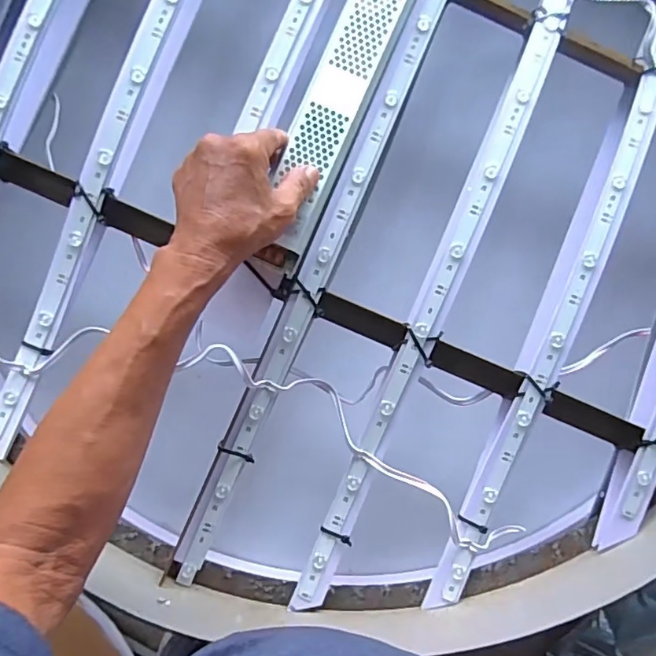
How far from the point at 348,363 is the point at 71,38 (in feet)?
1.32

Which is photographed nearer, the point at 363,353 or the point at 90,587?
the point at 90,587

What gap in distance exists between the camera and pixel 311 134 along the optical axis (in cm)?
45.5

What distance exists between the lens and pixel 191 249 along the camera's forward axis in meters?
0.37

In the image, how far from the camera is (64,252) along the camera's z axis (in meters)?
0.47

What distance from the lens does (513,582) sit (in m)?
0.49

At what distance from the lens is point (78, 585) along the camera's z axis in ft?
1.09

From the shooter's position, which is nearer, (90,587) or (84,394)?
(84,394)

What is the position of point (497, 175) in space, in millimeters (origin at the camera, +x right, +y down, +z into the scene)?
(151, -136, 465)

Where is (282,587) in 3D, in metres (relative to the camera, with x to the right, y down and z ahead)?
(-0.042, 0.242, 0.489)

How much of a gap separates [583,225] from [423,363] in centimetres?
19.5

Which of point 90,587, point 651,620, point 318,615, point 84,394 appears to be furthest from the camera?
point 651,620

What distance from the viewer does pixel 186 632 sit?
0.41m

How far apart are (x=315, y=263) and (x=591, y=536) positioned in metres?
0.36

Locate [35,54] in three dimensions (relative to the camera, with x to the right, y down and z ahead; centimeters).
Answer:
(-26.2, -24.4, 47.5)

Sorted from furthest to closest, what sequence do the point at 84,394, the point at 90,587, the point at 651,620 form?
1. the point at 651,620
2. the point at 90,587
3. the point at 84,394

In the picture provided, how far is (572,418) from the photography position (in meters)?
0.51

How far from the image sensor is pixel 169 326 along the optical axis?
0.36 m

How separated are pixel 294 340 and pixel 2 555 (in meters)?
0.26

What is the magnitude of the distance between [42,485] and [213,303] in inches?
8.33

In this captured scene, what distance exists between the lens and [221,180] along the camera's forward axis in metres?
0.37

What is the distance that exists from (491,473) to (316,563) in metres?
0.18
